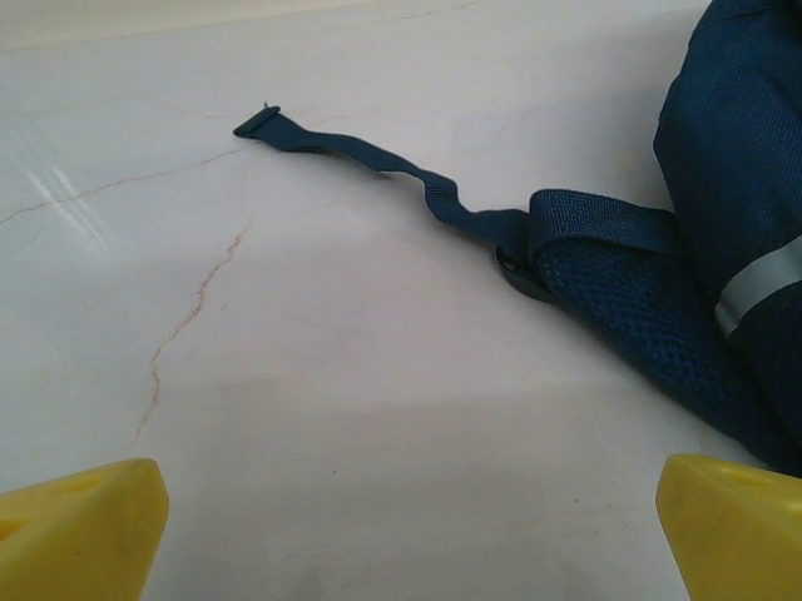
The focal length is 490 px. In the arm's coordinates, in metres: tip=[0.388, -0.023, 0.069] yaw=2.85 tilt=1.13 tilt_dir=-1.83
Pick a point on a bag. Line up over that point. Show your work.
Bag: pixel (692, 293)
Going straight down, the gripper lands at: (423, 548)
Error right in the image ≈ 0.088 m
Error up in the image ≈ 0.067 m
Image right, in the arm's axes = (cos(yaw), sin(yaw)) = (cos(2.85), sin(2.85)) = (-0.958, 0.287)
Image up, in the arm's axes = (-sin(yaw), cos(yaw)) = (-0.287, -0.958)
Move = error right × image right + error up × image up = 0.088 × (-0.958, 0.287) + 0.067 × (-0.287, -0.958) = (-0.104, -0.039) m
Target = tip + move = (0.388, -0.023) + (-0.104, -0.039) = (0.284, -0.062) m
Length of the move = √((-0.104)² + (-0.039)²) = 0.111 m
Lined up before moving (within 0.02 m)? 0.111 ≥ 0.02, so no
